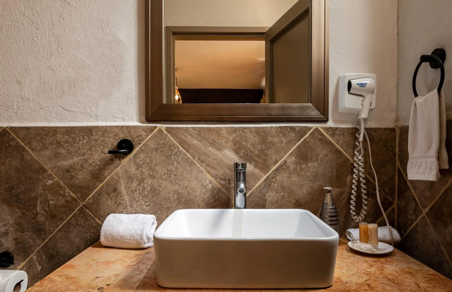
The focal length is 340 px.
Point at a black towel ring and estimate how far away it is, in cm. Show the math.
Location: (434, 64)
Edges: (414, 96), (442, 49)
Size in the image = √((442 - 414)² + (96 - 49)²) = 55 px
Actual size ≈ 16.3 cm
Depth = focal length × actual size / size in the image = 340 × 16.3 / 55 = 100.8 cm
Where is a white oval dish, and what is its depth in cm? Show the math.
Location: (380, 246)
Edges: (348, 246), (393, 249)
Size in the image = √((393 - 348)² + (249 - 246)²) = 45 px
Actual size ≈ 14.1 cm
Depth = focal length × actual size / size in the image = 340 × 14.1 / 45 = 106.5 cm
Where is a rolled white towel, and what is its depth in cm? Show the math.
Location: (128, 231)
Edges: (100, 232), (155, 229)
Size in the image = √((155 - 100)² + (232 - 229)²) = 55 px
Actual size ≈ 17.7 cm
Depth = focal length × actual size / size in the image = 340 × 17.7 / 55 = 109.4 cm
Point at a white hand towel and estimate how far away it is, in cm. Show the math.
Location: (424, 138)
Edges: (422, 180), (427, 94)
Size in the image = √((427 - 422)² + (180 - 94)²) = 86 px
Actual size ≈ 25.2 cm
Depth = focal length × actual size / size in the image = 340 × 25.2 / 86 = 99.6 cm
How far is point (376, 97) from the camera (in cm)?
125.0
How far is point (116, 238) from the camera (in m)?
1.104
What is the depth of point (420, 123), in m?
1.027
